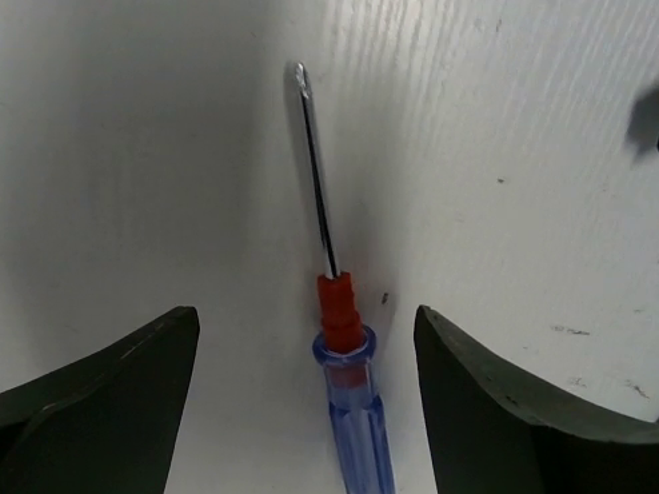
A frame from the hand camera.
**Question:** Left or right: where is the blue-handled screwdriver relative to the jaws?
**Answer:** Right

